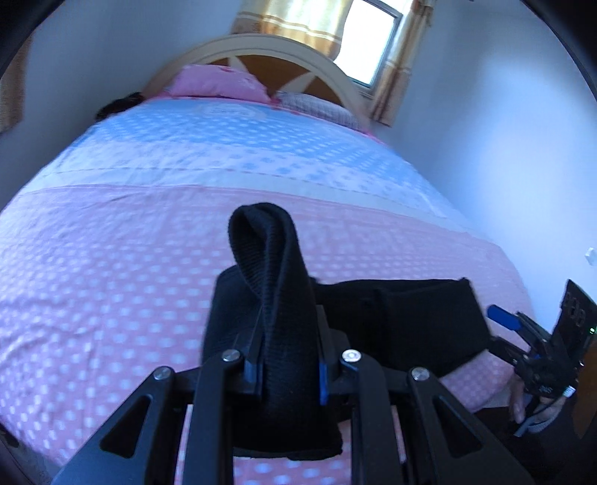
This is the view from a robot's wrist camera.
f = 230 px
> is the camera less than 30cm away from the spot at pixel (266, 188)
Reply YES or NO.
NO
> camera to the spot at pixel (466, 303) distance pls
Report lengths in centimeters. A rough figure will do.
30
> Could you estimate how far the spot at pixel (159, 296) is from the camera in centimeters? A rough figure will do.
20
